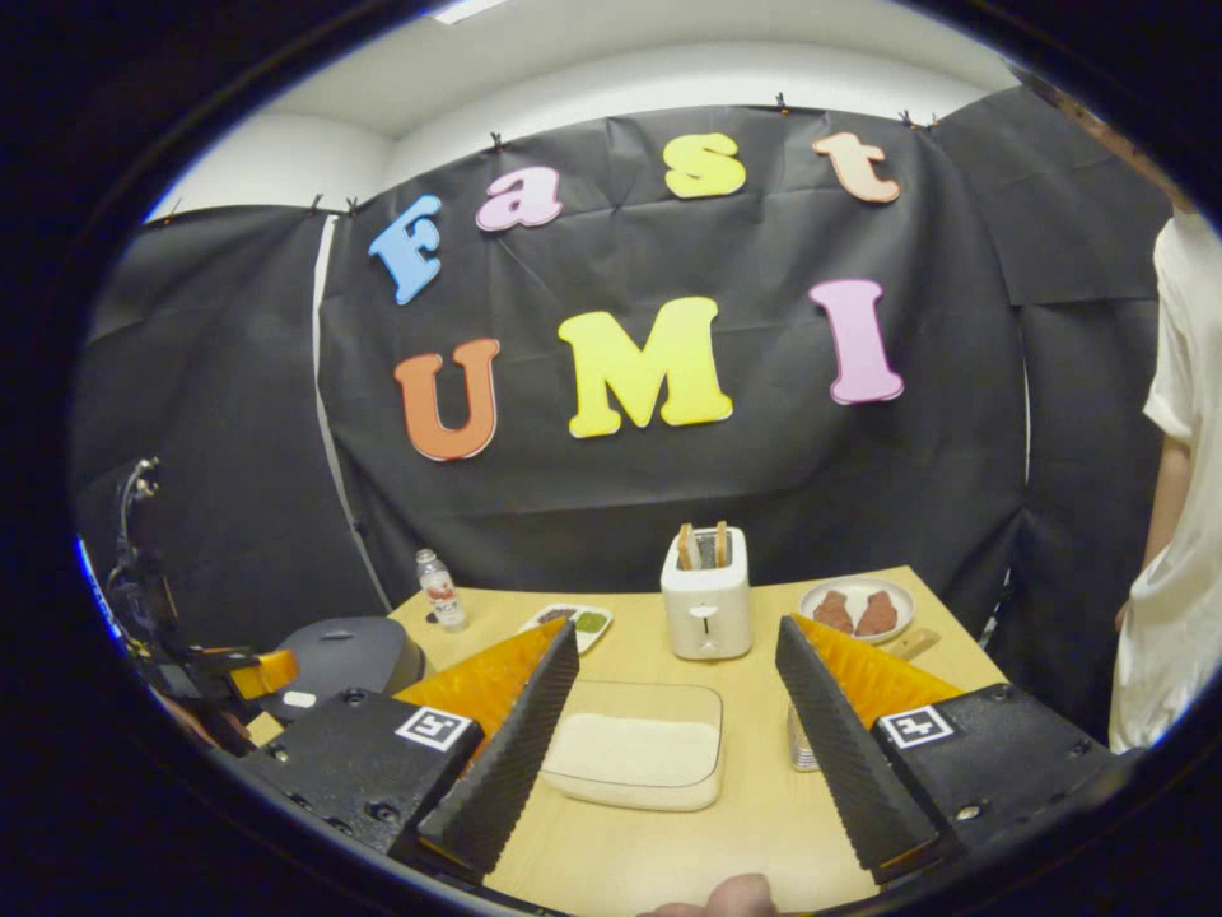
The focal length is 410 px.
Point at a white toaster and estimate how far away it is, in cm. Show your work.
Position in the image: (703, 594)
Opposite edges: (663, 597), (749, 591)
Size in pixels = sqrt((749 - 663)**2 + (597 - 591)**2) = 86 px
True size ~ 12.1 cm
Depth = focal length * true size / size in pixels = 410 * 12.1 / 86 = 57.7 cm
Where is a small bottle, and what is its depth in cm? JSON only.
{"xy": [432, 571], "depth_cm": 63.6}
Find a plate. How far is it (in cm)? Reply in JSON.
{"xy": [856, 587], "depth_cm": 67.0}
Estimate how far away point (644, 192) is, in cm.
77.1
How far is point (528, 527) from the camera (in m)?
0.911
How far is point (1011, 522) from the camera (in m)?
0.783
